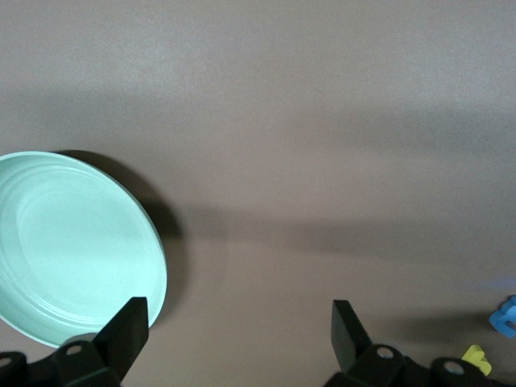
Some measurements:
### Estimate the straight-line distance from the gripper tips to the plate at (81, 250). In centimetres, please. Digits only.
21.0

